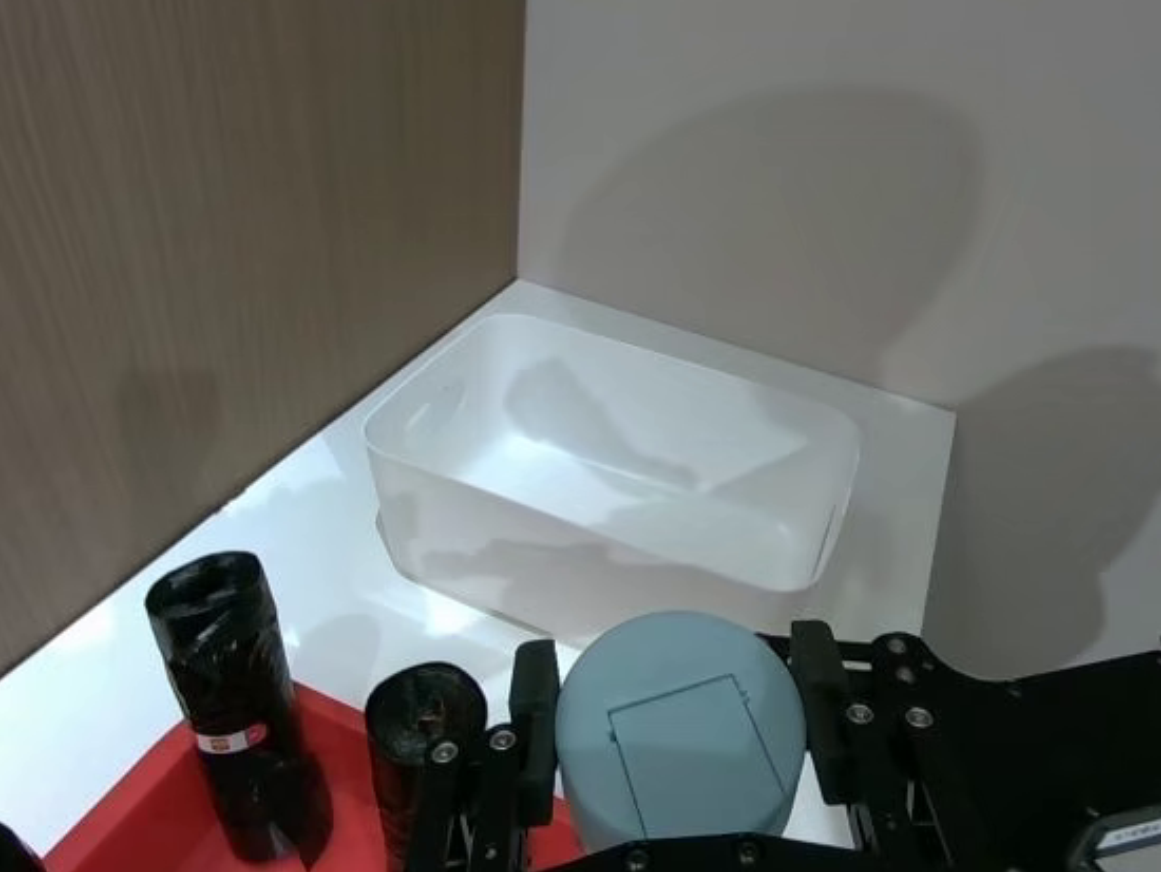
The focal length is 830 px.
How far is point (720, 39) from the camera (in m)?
0.721
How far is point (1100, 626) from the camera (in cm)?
86.8
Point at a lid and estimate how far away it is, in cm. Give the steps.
Pixel: (680, 731)
Endpoints: (555, 739), (803, 716)
Size in pixels = sqrt((803 - 555)^2 + (739 - 716)^2) = 249 px
Physical size ≈ 4.9 cm
Distance = focal length * physical size / size in pixels = 830 * 4.9 / 249 = 16.3 cm
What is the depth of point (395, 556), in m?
0.568
